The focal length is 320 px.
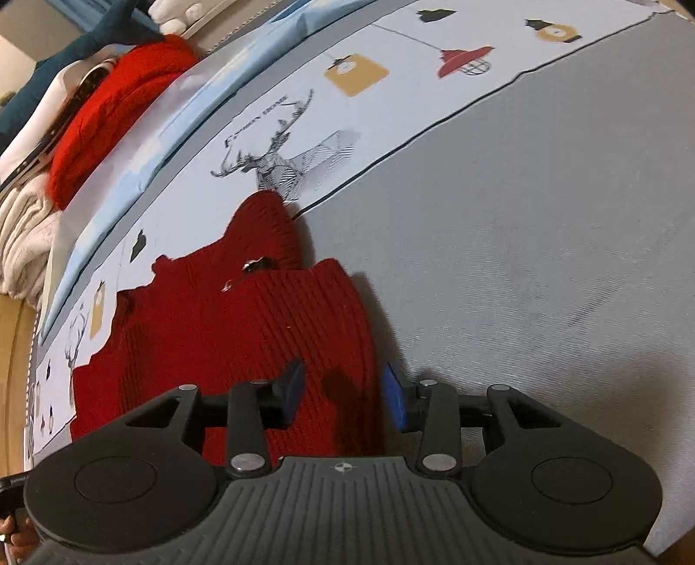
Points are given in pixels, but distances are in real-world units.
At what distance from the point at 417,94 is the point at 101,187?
32.50 inches

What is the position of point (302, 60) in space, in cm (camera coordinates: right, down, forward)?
(-6.8, -38.4, 44.1)

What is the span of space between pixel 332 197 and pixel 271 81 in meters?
0.348

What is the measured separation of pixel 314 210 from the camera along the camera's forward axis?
0.930 ft

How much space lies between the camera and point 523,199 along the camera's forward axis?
19.1cm

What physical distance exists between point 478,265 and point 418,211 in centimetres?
6.4

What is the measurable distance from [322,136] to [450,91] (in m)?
0.142

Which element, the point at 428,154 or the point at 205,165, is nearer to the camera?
the point at 428,154

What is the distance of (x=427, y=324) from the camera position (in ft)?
0.645

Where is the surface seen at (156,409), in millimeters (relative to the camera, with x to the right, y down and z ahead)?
(-52, 33, 76)

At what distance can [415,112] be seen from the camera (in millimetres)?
270

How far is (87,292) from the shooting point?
0.574m

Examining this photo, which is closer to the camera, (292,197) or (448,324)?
(448,324)

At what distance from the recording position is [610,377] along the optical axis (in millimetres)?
129

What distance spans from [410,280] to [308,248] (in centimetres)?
9.7

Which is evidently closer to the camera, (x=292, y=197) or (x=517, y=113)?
(x=517, y=113)

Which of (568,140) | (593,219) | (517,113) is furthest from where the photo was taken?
(517,113)

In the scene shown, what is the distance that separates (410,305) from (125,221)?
66.8 cm

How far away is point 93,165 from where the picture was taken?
62.3 centimetres

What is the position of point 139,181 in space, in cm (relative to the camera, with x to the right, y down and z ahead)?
(-46.6, -25.1, 60.4)

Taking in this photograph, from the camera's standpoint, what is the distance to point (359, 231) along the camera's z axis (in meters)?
0.250

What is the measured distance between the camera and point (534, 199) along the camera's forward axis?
18.7 centimetres

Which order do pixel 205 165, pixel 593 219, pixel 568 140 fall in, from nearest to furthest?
pixel 593 219 → pixel 568 140 → pixel 205 165
